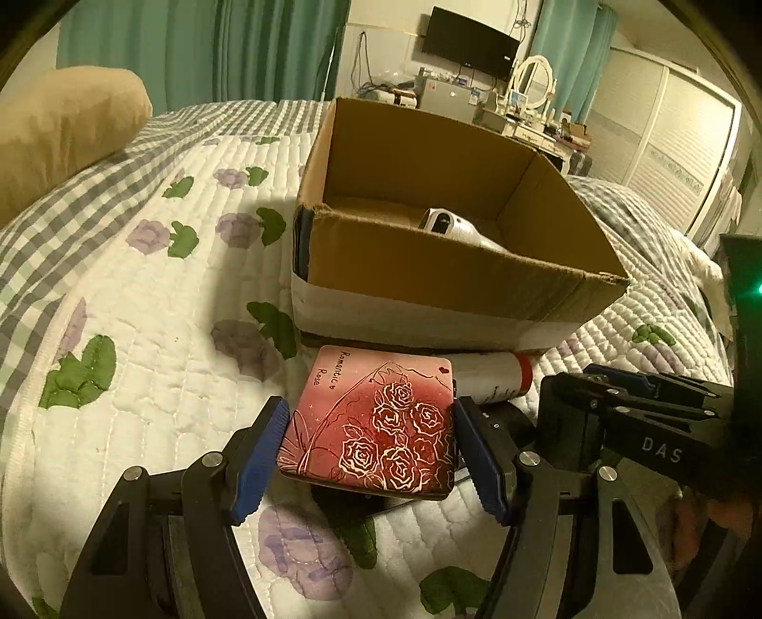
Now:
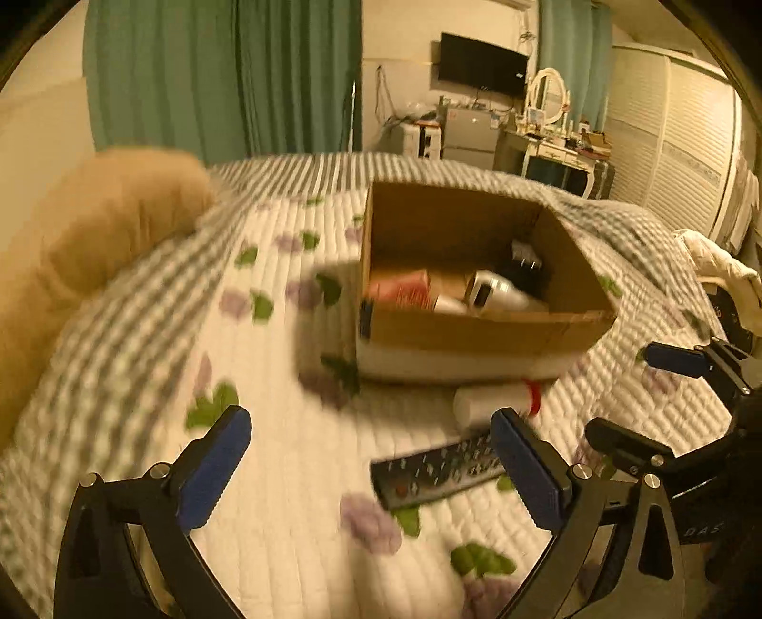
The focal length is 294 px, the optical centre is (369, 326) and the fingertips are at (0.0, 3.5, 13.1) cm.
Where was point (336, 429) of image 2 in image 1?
[257, 403]
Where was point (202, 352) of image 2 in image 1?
[90, 290]
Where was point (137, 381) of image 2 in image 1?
[5, 324]
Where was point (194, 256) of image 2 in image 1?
[114, 181]
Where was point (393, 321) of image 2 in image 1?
[341, 240]
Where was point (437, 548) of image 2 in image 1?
[402, 578]
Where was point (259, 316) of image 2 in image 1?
[176, 250]
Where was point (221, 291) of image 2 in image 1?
[137, 220]
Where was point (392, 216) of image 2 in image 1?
[357, 141]
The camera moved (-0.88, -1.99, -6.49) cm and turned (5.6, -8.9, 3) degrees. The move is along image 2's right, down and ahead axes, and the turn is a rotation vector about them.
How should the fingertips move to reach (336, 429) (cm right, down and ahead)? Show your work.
Same point in image 1: (257, 403)
Lens distortion: too large to triangulate
Estimated depth ≈ 21.0 cm
Right of the camera ≈ -2.5 cm
Down from the camera ≈ 7.7 cm
Offset = (right, down, depth) - fingertips = (-2.5, 7.7, 21.0) - (0.0, 3.5, 13.1) = (-2.5, 4.2, 7.9) cm
Between the fingers? no
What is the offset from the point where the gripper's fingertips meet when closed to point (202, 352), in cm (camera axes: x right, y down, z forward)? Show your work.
Same point in image 1: (90, 290)
Lens distortion: too large to triangulate
Estimated depth ≈ 17.7 cm
Right of the camera ≈ -11.4 cm
Down from the camera ≈ 1.8 cm
Offset = (right, down, depth) - fingertips = (-11.4, 1.8, 17.7) - (0.0, 3.5, 13.1) = (-11.4, -1.7, 4.6) cm
Between the fingers? no
